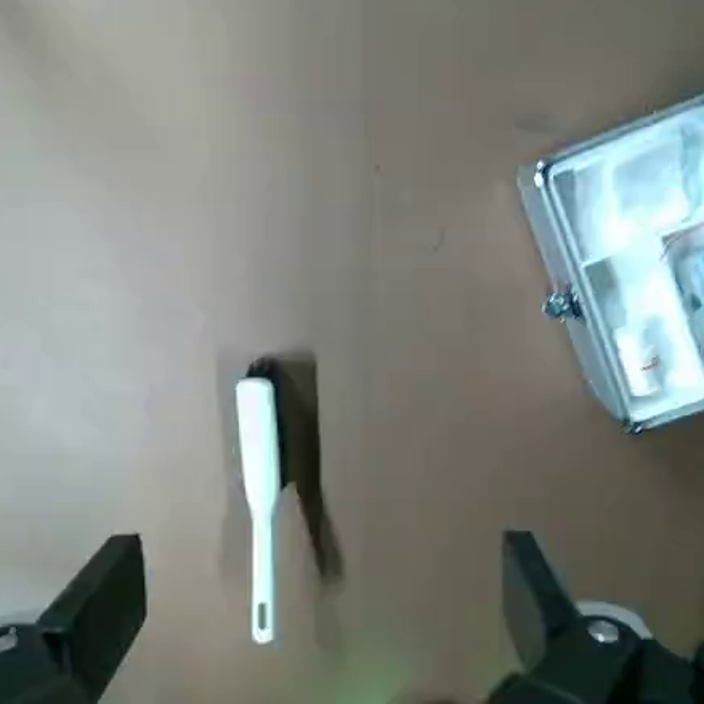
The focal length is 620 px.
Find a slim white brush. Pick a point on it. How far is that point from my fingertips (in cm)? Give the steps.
Where the fingertips would meet: at (328, 539), depth ~ 15.6 cm
Slim white brush: at (255, 392), depth ~ 62.3 cm
Ahead = object depth - fingertip depth = 62.3 - 15.6 = 46.7 cm
Right of the fingertips ~ -9.9 cm
Down from the fingertips ~ 1.6 cm
Straight-line distance = sqrt(ahead**2 + right**2 + down**2) = sqrt(46.7**2 + (-9.9)**2 + 1.6**2) = 47.8 cm
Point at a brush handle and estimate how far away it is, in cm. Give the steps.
Pixel: (262, 595)
Edge pixels: (262, 518), (262, 643)
Apparent size = 643 - 518 = 125 px
Physical size ~ 13.0 cm
Depth = focal length * physical size / apparent size = 620 * 13.0 / 125 = 64.5 cm
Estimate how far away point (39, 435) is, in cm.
71.4
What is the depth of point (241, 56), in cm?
61.7
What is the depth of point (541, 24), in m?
0.588
